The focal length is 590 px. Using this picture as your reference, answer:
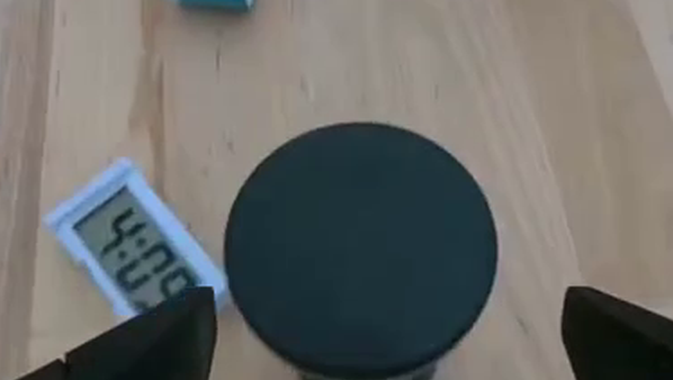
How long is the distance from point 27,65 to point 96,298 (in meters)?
0.108

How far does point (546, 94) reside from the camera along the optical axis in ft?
0.717

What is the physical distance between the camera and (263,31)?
23.9 centimetres

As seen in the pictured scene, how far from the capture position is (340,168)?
0.115m

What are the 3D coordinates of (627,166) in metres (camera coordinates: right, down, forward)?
(0.102, -0.008, 0.205)

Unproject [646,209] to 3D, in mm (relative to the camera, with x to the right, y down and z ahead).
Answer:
(106, 7, 198)

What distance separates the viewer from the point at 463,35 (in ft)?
0.761

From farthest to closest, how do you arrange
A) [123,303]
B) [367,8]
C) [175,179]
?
[367,8] → [175,179] → [123,303]

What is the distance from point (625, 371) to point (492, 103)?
14.8 cm

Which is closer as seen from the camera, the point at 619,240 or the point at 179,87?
the point at 619,240

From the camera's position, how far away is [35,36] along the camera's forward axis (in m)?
0.245

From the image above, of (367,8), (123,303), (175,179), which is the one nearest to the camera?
(123,303)

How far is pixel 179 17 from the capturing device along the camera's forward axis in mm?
245

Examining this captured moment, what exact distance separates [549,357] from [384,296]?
3.98 inches

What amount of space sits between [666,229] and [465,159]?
0.232ft

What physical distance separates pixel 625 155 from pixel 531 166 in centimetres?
3.3

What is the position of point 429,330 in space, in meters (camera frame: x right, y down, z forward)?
(0.016, 0.025, 0.102)

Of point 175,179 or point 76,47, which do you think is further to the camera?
point 76,47

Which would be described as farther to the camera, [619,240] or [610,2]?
[610,2]

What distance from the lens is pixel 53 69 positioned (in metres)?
0.238

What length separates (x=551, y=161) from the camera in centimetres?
20.8

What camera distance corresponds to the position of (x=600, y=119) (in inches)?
8.39

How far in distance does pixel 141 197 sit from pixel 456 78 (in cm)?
12.4
